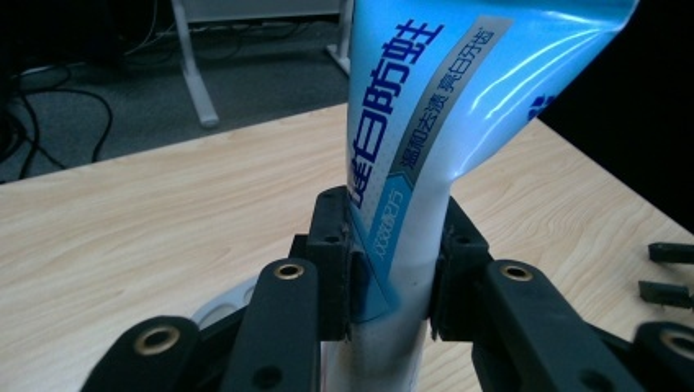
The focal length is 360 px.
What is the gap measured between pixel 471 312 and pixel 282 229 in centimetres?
31.5

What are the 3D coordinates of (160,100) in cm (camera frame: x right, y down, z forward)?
(-76.7, -39.7, 145.6)

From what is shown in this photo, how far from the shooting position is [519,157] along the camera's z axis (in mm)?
514

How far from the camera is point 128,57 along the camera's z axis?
1612mm

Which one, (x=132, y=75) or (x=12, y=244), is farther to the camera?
(x=132, y=75)

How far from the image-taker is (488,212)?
0.435 m

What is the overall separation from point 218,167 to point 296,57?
5.070 feet

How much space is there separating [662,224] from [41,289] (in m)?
0.702

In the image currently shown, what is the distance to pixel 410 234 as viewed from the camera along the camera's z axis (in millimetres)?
76

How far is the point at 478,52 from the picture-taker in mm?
65

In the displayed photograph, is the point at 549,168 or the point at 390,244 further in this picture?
the point at 549,168

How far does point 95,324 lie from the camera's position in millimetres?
296

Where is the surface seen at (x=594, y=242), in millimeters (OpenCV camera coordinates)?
(301, 56, 429)

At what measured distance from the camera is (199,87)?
1496 millimetres

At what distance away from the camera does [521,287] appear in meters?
0.068

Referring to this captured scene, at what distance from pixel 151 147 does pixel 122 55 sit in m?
0.388

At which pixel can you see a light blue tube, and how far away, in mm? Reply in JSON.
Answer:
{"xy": [424, 123], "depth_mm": 69}

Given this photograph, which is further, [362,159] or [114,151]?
[114,151]
